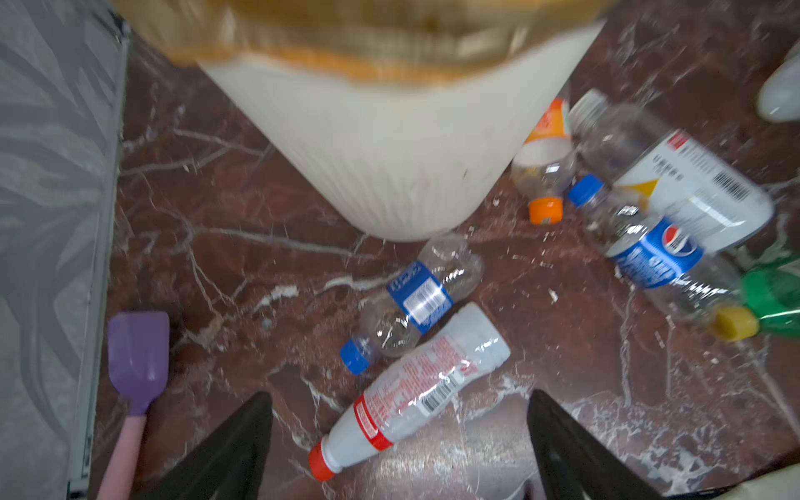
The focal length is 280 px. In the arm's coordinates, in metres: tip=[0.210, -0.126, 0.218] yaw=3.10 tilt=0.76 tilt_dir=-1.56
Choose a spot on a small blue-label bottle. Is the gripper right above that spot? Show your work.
Small blue-label bottle: at (416, 298)
Going straight down, the gripper lands at: (406, 362)
Gap right in the image ≈ 0.009 m
Gap up in the image ≈ 0.051 m
Image right, in the arm's axes = (cos(yaw), sin(yaw)) = (cos(3.10), sin(3.10)) = (-0.999, 0.042)
Image up, in the arm's axes = (-sin(yaw), cos(yaw)) = (-0.042, -0.999)
Move = gap right × image right + gap up × image up = 0.009 × (-0.999, 0.042) + 0.051 × (-0.042, -0.999) = (-0.011, -0.051) m
Target = tip + move = (0.210, -0.126) + (-0.011, -0.051) = (0.199, -0.177) m
Length of the move = √((-0.011)² + (-0.051)²) = 0.052 m
Lined up (within 0.02 m)? 0.052 ≥ 0.02, so no
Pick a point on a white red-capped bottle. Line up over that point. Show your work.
White red-capped bottle: at (416, 384)
Going straight down, the gripper lands at: (406, 362)
Gap right in the image ≈ 0.008 m
Gap up in the image ≈ -0.016 m
Image right, in the arm's axes = (cos(yaw), sin(yaw)) = (cos(3.10), sin(3.10)) = (-0.999, 0.042)
Image up, in the arm's axes = (-sin(yaw), cos(yaw)) = (-0.042, -0.999)
Move = gap right × image right + gap up × image up = 0.008 × (-0.999, 0.042) + (-0.016) × (-0.042, -0.999) = (-0.007, 0.016) m
Target = tip + move = (0.210, -0.126) + (-0.007, 0.016) = (0.203, -0.110) m
Length of the move = √((-0.007)² + 0.016²) = 0.017 m
Lined up before moving (within 0.02 m)? 0.017 < 0.02, so yes
